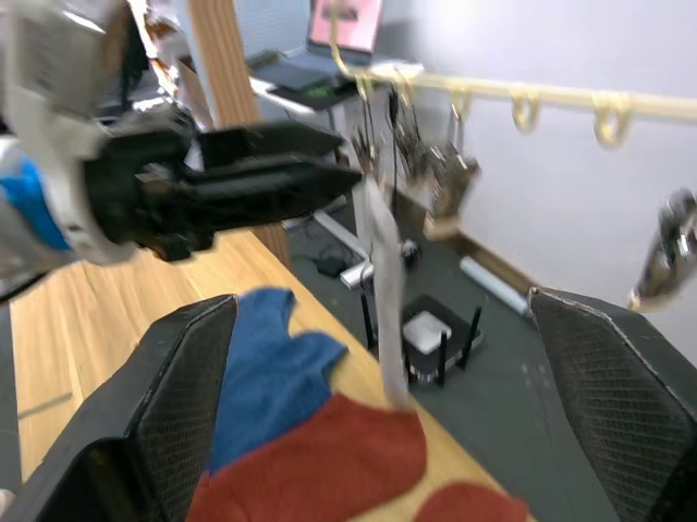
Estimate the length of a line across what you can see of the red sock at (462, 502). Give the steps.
True span ≈ 6.6 cm
Endpoints: (426, 502), (524, 502)
Span in the image = 524 - 426 = 98 px
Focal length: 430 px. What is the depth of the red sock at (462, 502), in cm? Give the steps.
Depth = focal length × true span / span in the image = 430 × 6.6 / 98 = 29.0 cm
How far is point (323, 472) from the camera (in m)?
0.32
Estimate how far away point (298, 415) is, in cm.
35.1
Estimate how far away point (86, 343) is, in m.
0.44
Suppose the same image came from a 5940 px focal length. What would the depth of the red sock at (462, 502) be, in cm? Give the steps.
Depth = focal length × true span / span in the image = 5940 × 6.6 / 98 = 400.0 cm
